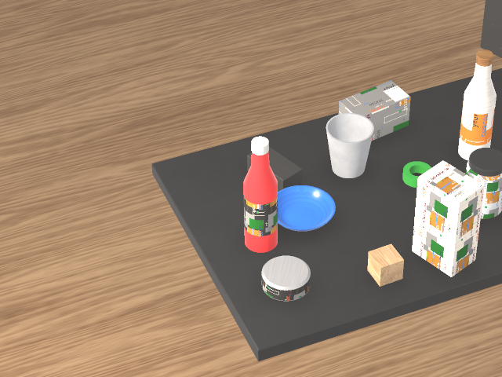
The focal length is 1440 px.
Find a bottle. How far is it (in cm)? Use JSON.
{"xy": [260, 200], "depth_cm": 249.4}
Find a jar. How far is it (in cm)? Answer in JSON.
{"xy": [489, 175], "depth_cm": 256.2}
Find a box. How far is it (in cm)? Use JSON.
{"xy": [447, 217], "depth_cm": 244.9}
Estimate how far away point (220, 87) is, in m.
3.993
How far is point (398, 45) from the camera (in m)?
4.134
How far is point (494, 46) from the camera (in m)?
2.762
